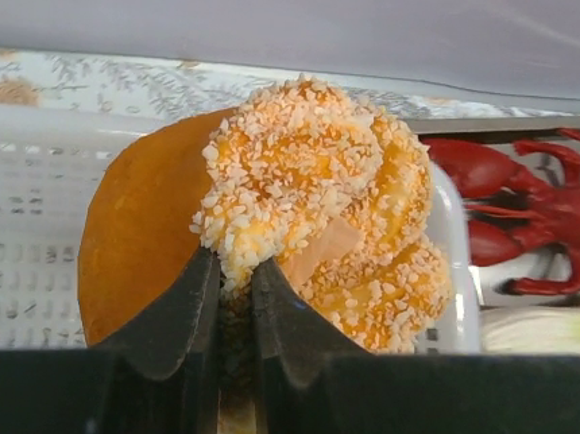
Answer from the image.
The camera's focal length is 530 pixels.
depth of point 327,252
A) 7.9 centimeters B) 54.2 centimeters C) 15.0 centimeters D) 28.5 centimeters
C)
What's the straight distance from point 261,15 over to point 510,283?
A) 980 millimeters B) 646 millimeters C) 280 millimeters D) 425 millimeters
C)
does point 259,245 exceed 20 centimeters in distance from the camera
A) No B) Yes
A)
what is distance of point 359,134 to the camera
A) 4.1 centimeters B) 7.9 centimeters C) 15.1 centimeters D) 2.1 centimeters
C)
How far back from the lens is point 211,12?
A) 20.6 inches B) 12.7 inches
B)
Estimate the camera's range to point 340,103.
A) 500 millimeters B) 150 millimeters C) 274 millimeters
B)
